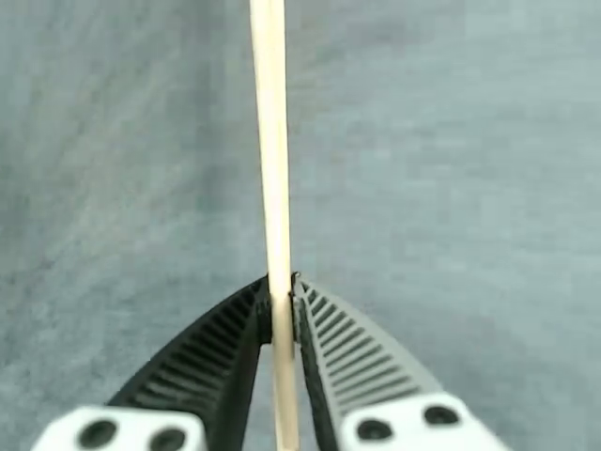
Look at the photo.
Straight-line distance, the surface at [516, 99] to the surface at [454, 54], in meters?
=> approx. 0.028 m
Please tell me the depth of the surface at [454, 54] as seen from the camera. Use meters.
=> approx. 0.156 m
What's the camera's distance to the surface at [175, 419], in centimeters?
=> approx. 7.3 cm
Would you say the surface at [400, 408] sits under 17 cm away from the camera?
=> yes
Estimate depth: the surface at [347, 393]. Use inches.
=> approx. 3.3 in
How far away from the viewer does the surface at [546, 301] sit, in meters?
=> approx. 0.159 m
